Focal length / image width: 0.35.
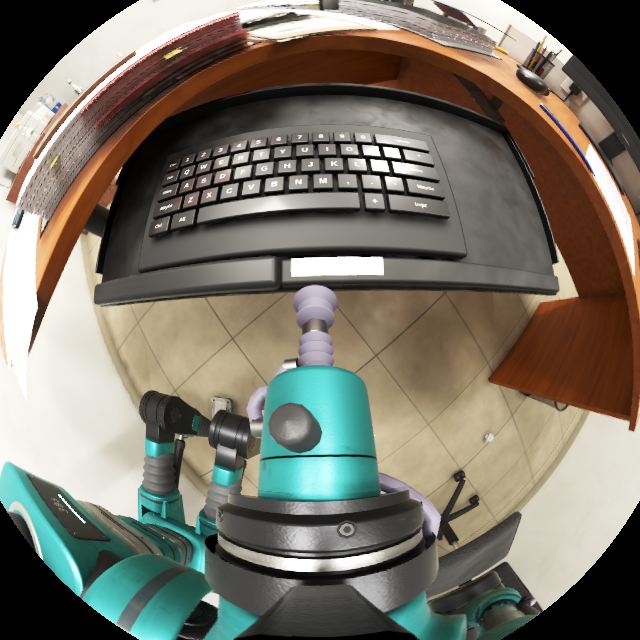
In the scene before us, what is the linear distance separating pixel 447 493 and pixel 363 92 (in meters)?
1.48

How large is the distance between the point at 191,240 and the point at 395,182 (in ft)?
0.57

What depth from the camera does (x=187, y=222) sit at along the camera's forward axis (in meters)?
0.15

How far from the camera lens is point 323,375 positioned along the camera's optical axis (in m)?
0.07

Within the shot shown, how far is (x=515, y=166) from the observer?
169mm

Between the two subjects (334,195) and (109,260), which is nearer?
(334,195)

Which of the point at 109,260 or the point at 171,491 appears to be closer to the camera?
the point at 109,260

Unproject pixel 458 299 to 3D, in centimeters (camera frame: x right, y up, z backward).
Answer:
(59.8, 8.8, -82.4)

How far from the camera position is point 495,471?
769 mm

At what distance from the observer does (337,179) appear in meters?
0.15

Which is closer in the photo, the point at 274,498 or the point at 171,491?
the point at 274,498

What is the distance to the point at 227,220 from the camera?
151mm

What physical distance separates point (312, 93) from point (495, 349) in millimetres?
1133

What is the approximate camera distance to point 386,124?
0.17 meters

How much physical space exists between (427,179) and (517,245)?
130mm

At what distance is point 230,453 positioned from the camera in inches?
15.02

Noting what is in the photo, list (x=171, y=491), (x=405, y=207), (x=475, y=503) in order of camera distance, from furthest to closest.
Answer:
(x=475, y=503) → (x=171, y=491) → (x=405, y=207)

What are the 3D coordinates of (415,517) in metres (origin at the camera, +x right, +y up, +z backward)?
(0.023, -0.048, -0.035)

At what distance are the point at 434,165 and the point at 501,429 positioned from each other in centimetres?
127.8

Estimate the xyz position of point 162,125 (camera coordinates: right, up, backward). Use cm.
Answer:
(-22.6, 27.9, -16.9)

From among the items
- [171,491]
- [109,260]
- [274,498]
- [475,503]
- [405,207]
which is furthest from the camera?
[475,503]

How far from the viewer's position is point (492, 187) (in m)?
0.17

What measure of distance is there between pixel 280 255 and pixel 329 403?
126 mm
